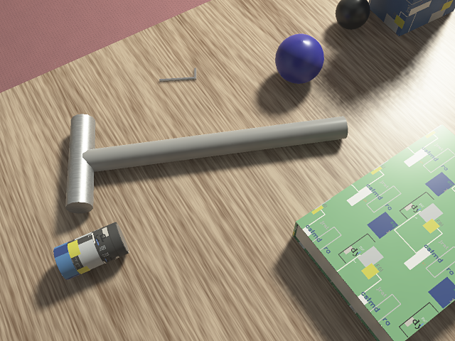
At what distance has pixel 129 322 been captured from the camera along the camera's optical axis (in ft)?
1.294

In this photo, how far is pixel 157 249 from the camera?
428 millimetres

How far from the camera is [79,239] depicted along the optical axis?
0.404 m

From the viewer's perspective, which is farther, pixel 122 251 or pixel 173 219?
pixel 173 219

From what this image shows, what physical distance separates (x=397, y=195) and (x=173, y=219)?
8.67 inches

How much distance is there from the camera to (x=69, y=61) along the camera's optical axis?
4.977 ft

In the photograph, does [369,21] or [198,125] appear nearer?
[198,125]

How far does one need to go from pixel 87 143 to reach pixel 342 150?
0.278 m

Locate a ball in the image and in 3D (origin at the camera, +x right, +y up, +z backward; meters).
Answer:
(352, 13), at (0.154, 0.194, -0.534)

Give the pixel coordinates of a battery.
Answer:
(90, 251)

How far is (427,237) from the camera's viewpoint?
0.385 metres

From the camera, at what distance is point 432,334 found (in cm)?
37.9

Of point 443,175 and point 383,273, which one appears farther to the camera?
point 443,175

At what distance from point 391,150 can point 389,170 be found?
62 millimetres

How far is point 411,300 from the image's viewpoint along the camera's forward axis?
359 mm

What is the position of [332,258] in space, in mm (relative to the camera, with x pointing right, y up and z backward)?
(92, -78, -379)

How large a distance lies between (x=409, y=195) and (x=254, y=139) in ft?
0.533

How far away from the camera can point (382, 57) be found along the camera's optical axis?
54.1 centimetres

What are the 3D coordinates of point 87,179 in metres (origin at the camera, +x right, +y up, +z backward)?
(-0.145, -0.009, -0.445)
